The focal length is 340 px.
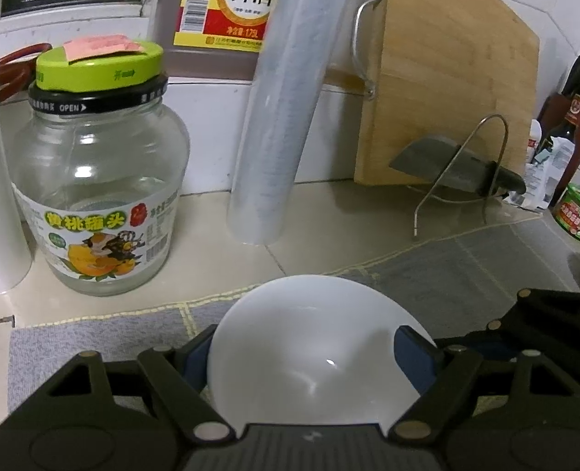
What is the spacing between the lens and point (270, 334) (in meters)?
0.16

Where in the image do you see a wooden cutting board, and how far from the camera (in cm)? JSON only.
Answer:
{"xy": [445, 75], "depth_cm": 28.0}

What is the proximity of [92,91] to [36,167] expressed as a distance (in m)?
0.05

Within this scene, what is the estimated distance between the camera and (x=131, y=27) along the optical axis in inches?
10.79

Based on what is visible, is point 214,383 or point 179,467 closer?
point 179,467

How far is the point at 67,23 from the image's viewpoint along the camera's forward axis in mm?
235

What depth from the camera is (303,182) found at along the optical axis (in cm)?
37.6

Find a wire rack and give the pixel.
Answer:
(444,173)

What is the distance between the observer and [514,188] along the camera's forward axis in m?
0.40

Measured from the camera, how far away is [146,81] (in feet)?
0.48

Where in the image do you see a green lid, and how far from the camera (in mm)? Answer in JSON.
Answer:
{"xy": [102, 77], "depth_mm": 125}

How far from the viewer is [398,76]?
0.832 feet

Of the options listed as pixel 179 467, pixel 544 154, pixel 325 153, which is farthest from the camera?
pixel 544 154

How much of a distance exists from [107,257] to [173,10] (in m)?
0.19

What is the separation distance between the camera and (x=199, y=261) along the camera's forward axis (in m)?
0.25

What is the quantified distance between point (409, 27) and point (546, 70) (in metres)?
0.49

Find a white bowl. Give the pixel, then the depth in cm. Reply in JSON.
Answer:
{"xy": [312, 350], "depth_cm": 16.9}

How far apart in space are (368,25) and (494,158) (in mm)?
243

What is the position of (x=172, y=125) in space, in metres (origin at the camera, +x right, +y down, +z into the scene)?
(-0.069, -0.064, 0.184)

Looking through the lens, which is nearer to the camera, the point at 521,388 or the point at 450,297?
the point at 521,388

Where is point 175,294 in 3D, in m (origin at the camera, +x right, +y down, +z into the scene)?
(-0.076, 0.039, 0.216)

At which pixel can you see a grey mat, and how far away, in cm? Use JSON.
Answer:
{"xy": [431, 263], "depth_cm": 30.7}
